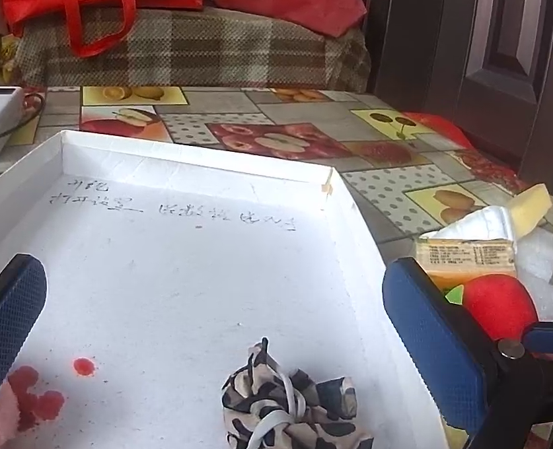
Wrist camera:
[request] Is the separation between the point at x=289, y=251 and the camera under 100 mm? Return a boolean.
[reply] false
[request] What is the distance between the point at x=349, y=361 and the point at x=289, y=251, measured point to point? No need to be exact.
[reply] 106 mm
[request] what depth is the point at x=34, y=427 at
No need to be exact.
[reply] 139 mm
